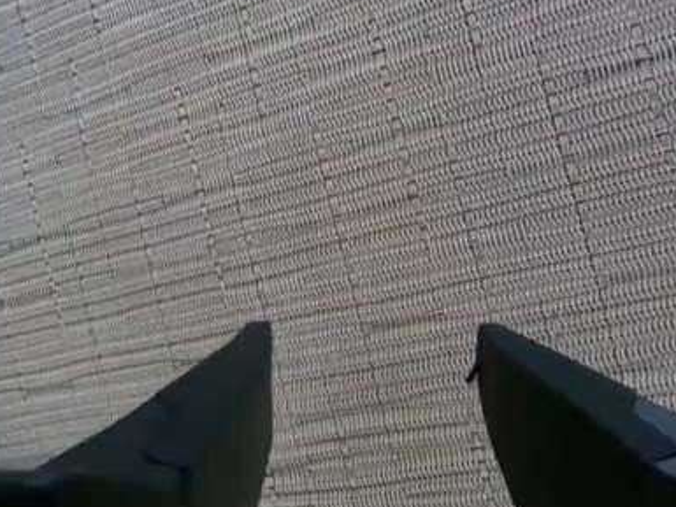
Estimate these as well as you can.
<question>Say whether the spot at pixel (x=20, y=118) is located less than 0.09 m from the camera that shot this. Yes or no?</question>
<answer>no</answer>
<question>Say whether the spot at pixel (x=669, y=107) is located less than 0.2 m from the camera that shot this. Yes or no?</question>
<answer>yes</answer>
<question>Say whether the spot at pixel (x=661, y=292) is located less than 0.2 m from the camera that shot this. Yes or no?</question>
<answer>yes</answer>
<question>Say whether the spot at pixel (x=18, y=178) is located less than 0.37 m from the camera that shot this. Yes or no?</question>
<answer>yes</answer>
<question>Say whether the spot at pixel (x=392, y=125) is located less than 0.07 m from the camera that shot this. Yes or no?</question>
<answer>no</answer>
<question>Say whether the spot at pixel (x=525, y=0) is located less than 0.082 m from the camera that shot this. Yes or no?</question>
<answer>no</answer>
